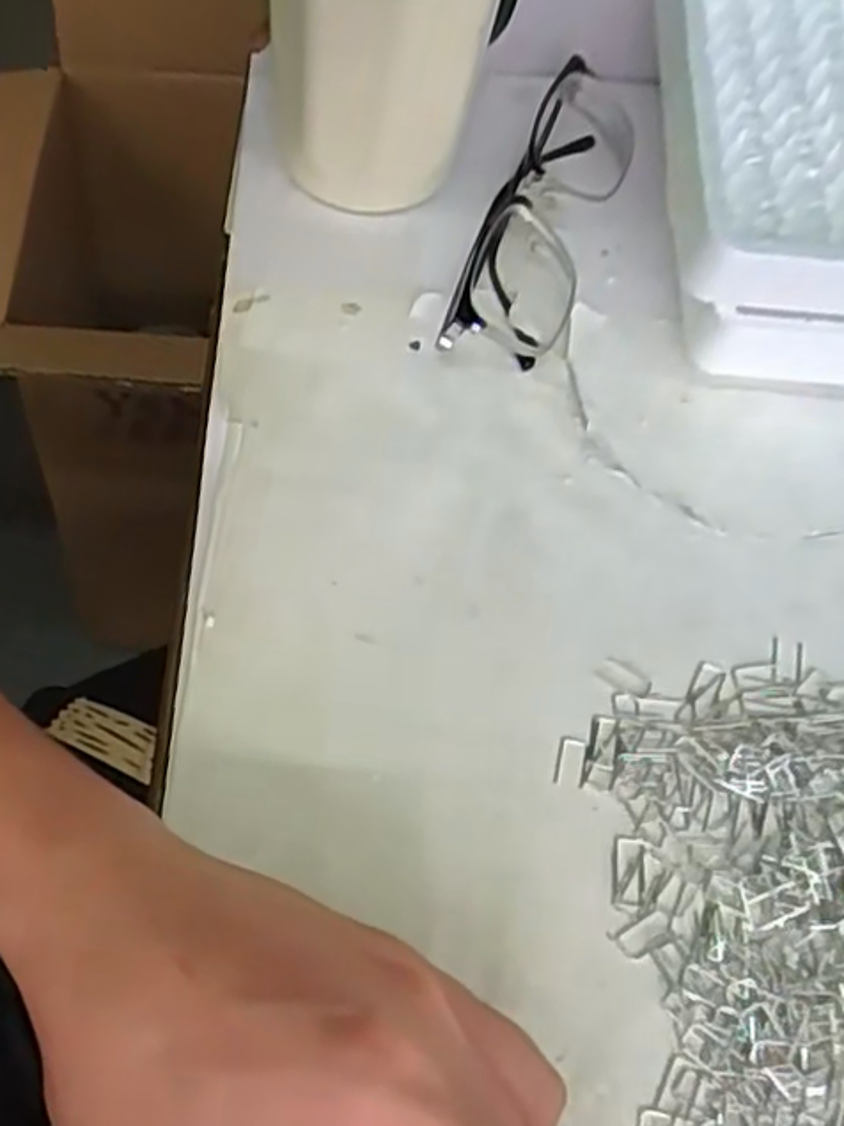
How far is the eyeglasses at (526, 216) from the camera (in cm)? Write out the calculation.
Edges: (597, 76), (500, 347)
Real size ≈ 10.5 cm
Size in the image = √((597 - 500)² + (347 - 76)²) = 288 px
Focal length ≈ 1020 px
Distance = focal length × real size / size in the image = 1020 × 10.5 / 288 = 37.2 cm
